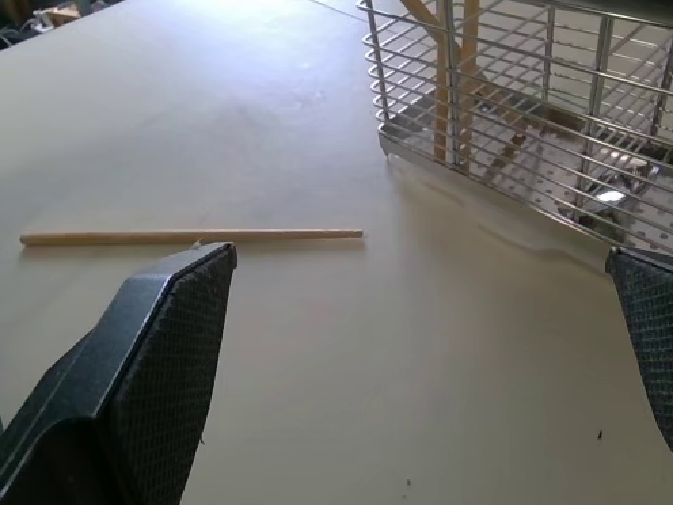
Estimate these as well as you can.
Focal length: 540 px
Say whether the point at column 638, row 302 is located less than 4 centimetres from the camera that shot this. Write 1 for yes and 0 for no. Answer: 0
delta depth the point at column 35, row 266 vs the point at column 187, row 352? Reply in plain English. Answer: 27.2 centimetres, approximately.
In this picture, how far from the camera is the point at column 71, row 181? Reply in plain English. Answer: 41.0 centimetres, roughly.
